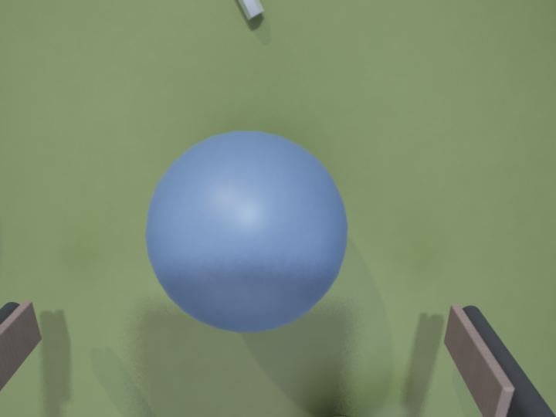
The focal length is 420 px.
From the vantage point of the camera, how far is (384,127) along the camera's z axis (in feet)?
0.338

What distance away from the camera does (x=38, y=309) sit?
123 millimetres

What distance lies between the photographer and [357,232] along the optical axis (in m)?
0.113

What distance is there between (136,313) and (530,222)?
11.4 cm

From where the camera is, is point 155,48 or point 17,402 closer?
point 155,48

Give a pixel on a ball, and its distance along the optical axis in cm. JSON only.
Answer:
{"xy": [246, 232], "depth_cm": 6.9}

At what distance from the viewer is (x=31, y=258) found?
0.117 m

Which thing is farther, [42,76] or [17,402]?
[17,402]

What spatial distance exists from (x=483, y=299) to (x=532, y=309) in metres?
0.015

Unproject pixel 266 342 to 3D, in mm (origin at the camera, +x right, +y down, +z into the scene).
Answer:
(-3, 41, 127)

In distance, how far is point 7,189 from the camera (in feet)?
0.360

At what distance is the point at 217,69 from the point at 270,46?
14 mm

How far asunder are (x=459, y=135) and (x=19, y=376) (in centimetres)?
14.9

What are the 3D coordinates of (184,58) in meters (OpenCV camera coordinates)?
(-0.022, -0.035, 0.097)

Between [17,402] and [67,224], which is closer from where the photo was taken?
[67,224]

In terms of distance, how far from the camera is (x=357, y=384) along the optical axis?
5.22 inches

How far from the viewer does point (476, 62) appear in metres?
0.097

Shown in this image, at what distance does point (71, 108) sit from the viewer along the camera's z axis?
0.102 metres
